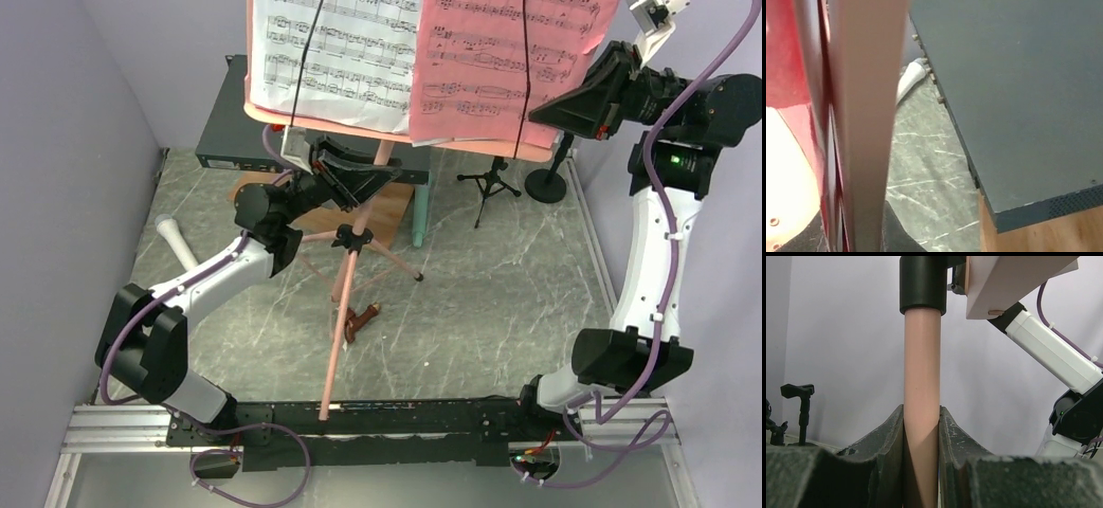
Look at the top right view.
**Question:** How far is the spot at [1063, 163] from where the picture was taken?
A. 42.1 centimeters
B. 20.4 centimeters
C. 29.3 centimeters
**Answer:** A

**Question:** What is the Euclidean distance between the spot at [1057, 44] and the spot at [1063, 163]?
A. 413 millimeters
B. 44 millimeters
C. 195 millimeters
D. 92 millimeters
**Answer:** C

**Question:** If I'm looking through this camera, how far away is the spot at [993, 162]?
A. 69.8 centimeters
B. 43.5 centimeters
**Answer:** B

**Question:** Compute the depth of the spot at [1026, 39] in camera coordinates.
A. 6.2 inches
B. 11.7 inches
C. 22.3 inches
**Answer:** C

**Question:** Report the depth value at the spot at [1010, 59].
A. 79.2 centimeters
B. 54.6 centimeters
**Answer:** B

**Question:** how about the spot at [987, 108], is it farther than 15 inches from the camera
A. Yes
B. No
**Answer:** A

